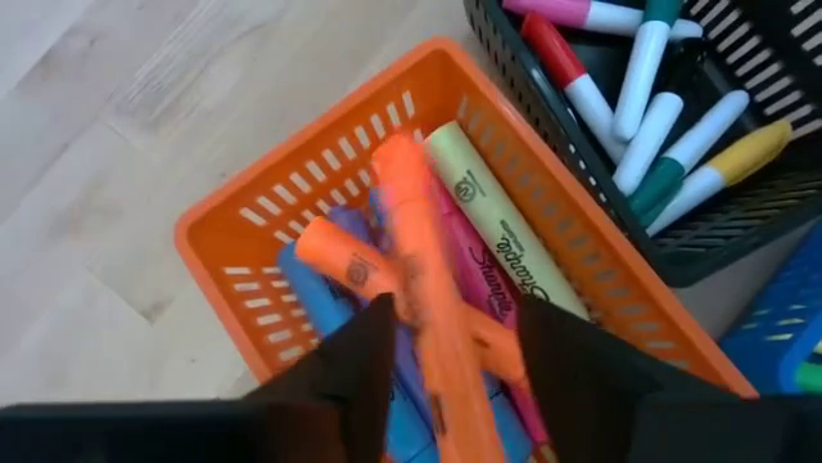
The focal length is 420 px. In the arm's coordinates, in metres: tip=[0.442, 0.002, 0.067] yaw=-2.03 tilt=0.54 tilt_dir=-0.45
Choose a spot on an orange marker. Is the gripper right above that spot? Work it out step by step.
Orange marker: at (332, 251)
Spot straight below the gripper: (439, 312)
Error right in the image ~ -0.041 m
Error up in the image ~ 0.021 m
Image right, in the arm's axes = (cos(yaw), sin(yaw)) = (cos(-2.03), sin(-2.03)) = (-0.443, -0.896)
Image up, in the arm's axes = (-sin(yaw), cos(yaw)) = (0.896, -0.443)
Move = error right * image right + error up * image up = -0.041 * (-0.443, -0.896) + 0.021 * (0.896, -0.443) = (0.037, 0.027) m
Target = tip + move = (0.442, 0.002) + (0.037, 0.027) = (0.479, 0.029) m
Distance to move = sqrt(0.037**2 + 0.027**2) = 0.046 m
Lined up (within 0.02 m)? 0.046 >= 0.02, so no
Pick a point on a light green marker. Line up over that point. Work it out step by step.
Light green marker: at (466, 175)
Spot straight below the gripper: (439, 312)
Error right in the image ~ 0.009 m
Error up in the image ~ 0.050 m
Image right, in the arm's axes = (cos(yaw), sin(yaw)) = (cos(-2.03), sin(-2.03)) = (-0.443, -0.896)
Image up, in the arm's axes = (-sin(yaw), cos(yaw)) = (0.896, -0.443)
Move = error right * image right + error up * image up = 0.009 * (-0.443, -0.896) + 0.050 * (0.896, -0.443) = (0.041, -0.030) m
Target = tip + move = (0.442, 0.002) + (0.041, -0.030) = (0.483, -0.028) m
Distance to move = sqrt(0.041**2 + (-0.030)**2) = 0.051 m
Lined up before moving (within 0.02 m)? 0.051 >= 0.02, so no
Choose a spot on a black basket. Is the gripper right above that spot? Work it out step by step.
Black basket: at (763, 59)
Spot straight below the gripper: (439, 312)
Error right in the image ~ 0.131 m
Error up in the image ~ 0.100 m
Image right, in the arm's axes = (cos(yaw), sin(yaw)) = (cos(-2.03), sin(-2.03)) = (-0.443, -0.896)
Image up, in the arm's axes = (-sin(yaw), cos(yaw)) = (0.896, -0.443)
Move = error right * image right + error up * image up = 0.131 * (-0.443, -0.896) + 0.100 * (0.896, -0.443) = (0.032, -0.162) m
Target = tip + move = (0.442, 0.002) + (0.032, -0.162) = (0.474, -0.160) m
Distance to move = sqrt(0.032**2 + (-0.162)**2) = 0.165 m
Lined up (within 0.02 m)? 0.165 >= 0.02, so no
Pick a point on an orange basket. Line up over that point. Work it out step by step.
Orange basket: at (432, 90)
Spot straight below the gripper: (439, 312)
Error right in the image ~ -0.005 m
Error up in the image ~ 0.078 m
Image right, in the arm's axes = (cos(yaw), sin(yaw)) = (cos(-2.03), sin(-2.03)) = (-0.443, -0.896)
Image up, in the arm's axes = (-sin(yaw), cos(yaw)) = (0.896, -0.443)
Move = error right * image right + error up * image up = -0.005 * (-0.443, -0.896) + 0.078 * (0.896, -0.443) = (0.072, -0.030) m
Target = tip + move = (0.442, 0.002) + (0.072, -0.030) = (0.514, -0.028) m
Distance to move = sqrt(0.072**2 + (-0.030)**2) = 0.078 m
Lined up before moving (within 0.02 m)? 0.078 >= 0.02, so no
